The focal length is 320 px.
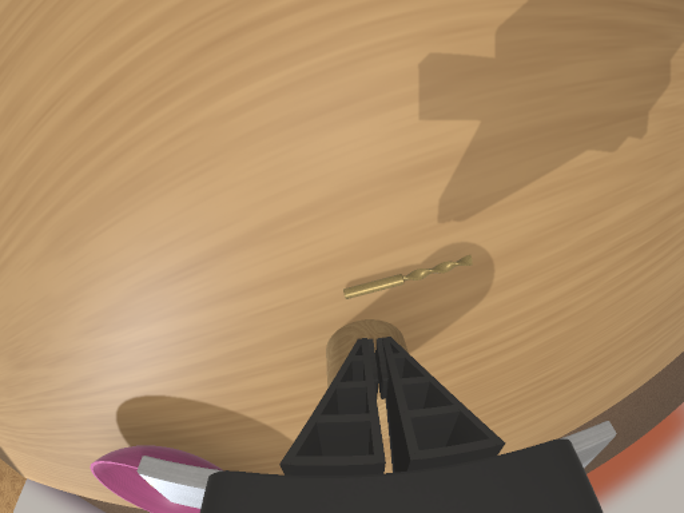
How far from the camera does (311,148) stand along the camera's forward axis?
119 mm

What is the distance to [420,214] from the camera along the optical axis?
0.135 meters

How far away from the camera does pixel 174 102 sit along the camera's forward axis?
105 millimetres

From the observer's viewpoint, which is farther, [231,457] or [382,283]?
[231,457]

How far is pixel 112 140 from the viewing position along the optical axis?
0.354 ft

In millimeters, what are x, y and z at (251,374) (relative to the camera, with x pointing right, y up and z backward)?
(-54, -71, -176)

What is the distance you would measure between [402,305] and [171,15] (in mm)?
170

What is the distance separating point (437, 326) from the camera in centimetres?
16.6

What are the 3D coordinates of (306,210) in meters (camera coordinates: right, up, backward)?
(-0.015, 0.019, -0.131)

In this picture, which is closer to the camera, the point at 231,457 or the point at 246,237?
the point at 246,237

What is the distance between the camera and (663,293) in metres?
0.181

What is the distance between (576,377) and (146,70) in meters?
0.361

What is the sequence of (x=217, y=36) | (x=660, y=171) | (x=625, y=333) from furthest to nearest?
(x=625, y=333) → (x=660, y=171) → (x=217, y=36)

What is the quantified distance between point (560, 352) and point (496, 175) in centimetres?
15.7

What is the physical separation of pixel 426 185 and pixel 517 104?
0.057 metres

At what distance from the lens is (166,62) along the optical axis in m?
0.096

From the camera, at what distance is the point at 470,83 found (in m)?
0.109
